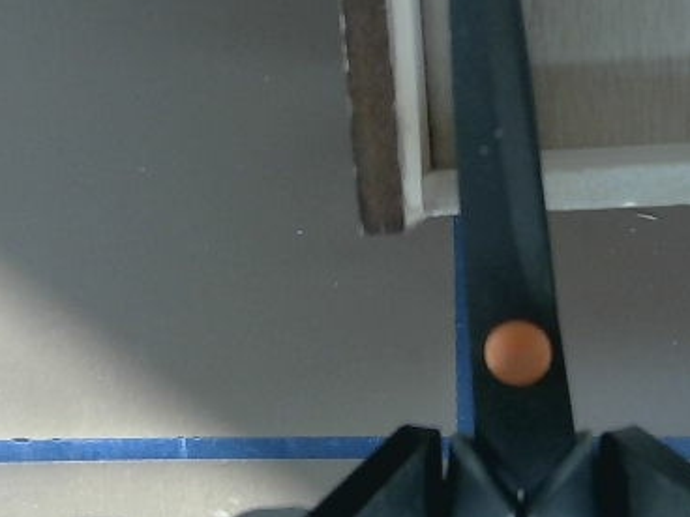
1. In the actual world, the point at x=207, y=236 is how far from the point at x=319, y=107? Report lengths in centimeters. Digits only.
7.0
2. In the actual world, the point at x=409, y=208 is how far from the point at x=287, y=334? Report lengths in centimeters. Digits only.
19.4
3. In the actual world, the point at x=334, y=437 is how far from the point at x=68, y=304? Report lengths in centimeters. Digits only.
12.2
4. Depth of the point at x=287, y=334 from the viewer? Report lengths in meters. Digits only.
0.366
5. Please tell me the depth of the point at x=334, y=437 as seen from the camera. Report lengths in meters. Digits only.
0.373
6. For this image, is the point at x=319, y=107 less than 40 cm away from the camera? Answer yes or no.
Yes.
